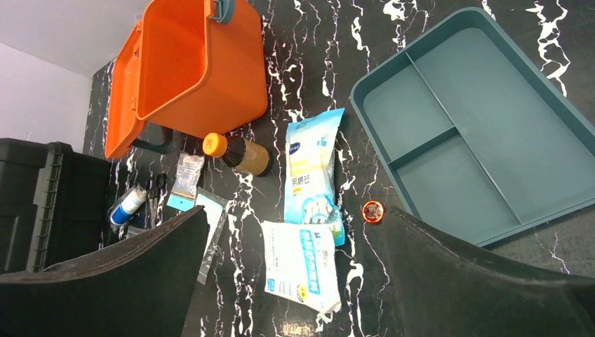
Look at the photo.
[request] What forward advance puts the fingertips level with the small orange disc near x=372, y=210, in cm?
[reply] roughly 10.2 cm
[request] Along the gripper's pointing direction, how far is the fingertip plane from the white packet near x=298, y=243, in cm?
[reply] roughly 8.1 cm
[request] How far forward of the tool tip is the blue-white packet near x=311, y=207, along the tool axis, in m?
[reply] roughly 0.118 m
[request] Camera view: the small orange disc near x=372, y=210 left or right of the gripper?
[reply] right
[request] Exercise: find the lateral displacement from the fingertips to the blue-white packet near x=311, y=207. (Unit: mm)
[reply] 19 mm right
